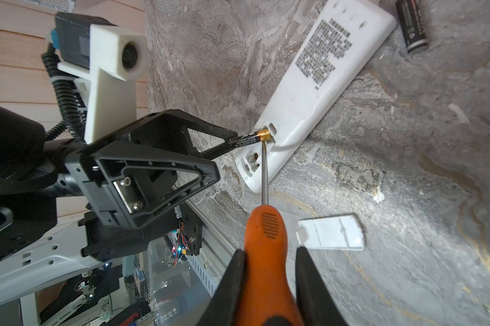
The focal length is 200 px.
Where is the orange screwdriver at pixel (265, 233) vertically in the frame compared to the loose battery at pixel (412, 25), up or down? Return JSON.
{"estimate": "down"}
right or left: to end up in the horizontal centre of the frame, which way does the cover at pixel (331, 233) move? Return JSON.
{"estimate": "left"}
Is the cover at pixel (331, 233) thinner than 48 mm in width? Return JSON.
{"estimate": true}
The cover at pixel (331, 233): which way does the loose battery at pixel (412, 25) have to move to get there, right or left? Return JSON.
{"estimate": "left"}
